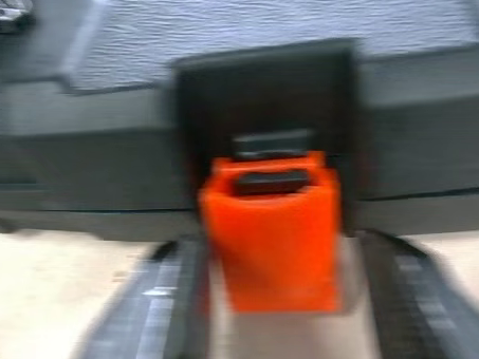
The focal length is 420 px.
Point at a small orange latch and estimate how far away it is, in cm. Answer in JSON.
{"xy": [271, 212], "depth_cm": 7.9}
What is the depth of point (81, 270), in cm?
13.8
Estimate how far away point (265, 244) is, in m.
0.085
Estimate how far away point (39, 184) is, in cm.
10.7
